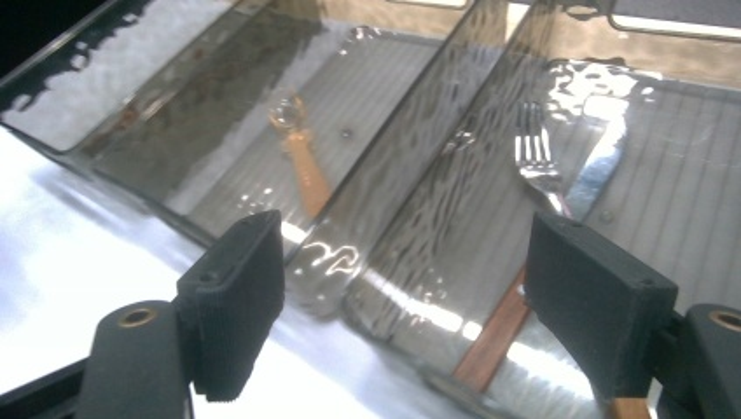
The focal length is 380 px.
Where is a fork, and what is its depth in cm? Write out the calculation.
Location: (539, 171)
Opposite edges: (518, 168), (552, 158)
Size in the image = √((552 − 518)² + (168 − 158)²) = 35 px
Real size ≈ 2.2 cm
Distance = focal length × real size / size in the image = 380 × 2.2 / 35 = 23.9 cm
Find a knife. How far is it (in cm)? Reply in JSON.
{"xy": [474, 370], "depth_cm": 18.4}
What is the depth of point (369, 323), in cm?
15.9
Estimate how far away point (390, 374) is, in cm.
19.5
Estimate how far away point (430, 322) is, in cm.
20.3
